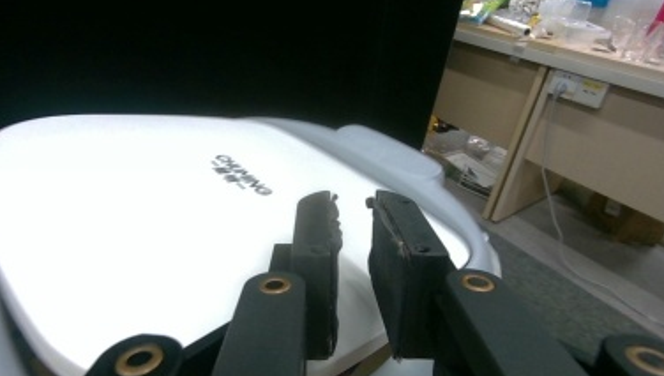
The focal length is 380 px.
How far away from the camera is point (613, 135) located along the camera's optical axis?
4.022ft

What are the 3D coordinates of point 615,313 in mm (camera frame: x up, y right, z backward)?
(-414, 932, -1281)

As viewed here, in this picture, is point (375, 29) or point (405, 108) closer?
point (375, 29)

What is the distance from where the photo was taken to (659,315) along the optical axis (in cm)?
129.5

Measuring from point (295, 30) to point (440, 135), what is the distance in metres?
1.453

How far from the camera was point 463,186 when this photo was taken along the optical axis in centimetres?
184.3

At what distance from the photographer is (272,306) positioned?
0.212 ft

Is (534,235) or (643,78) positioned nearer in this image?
(643,78)

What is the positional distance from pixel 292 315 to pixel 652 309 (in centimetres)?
169.7

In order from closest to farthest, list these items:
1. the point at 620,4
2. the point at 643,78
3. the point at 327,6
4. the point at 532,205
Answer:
the point at 327,6, the point at 643,78, the point at 620,4, the point at 532,205

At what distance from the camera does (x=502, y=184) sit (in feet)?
5.141

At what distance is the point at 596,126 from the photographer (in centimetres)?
125.5

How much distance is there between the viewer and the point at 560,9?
1.408 metres

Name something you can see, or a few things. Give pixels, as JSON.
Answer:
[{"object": "lid", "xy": [120, 214]}]

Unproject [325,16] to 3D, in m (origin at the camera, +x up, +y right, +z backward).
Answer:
(0.437, -0.016, -0.987)

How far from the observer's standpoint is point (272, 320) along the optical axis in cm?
6.1

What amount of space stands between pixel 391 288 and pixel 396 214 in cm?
1.8

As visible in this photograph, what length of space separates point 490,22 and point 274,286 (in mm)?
1712
